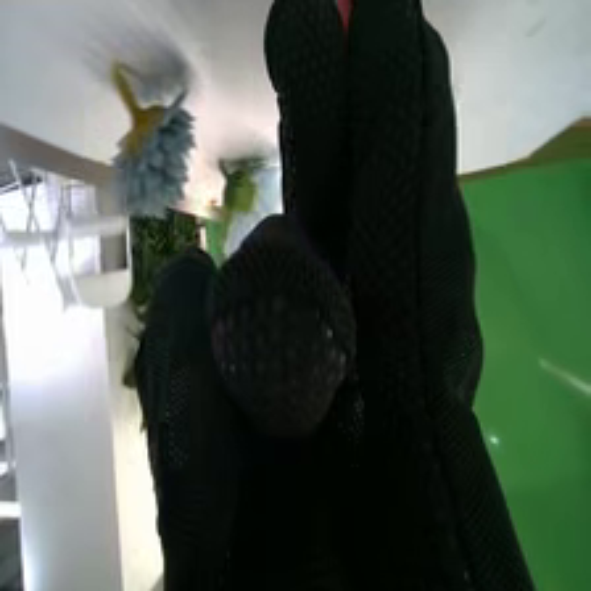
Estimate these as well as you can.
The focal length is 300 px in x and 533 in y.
From where the picture was taken, the surface at (526, 344) is about 1.04 metres away.
Measured from the camera, the surface at (51, 201) is 2.23 metres away.
The camera is separated from the surface at (135, 563) by 2.45 metres.
